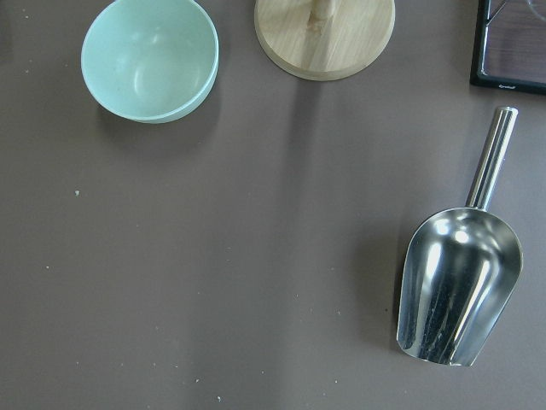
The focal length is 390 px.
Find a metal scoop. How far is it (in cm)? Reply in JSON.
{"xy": [463, 258], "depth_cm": 36.2}
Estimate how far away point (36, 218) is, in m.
0.420
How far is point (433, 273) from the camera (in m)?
0.361
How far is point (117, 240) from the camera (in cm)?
41.0
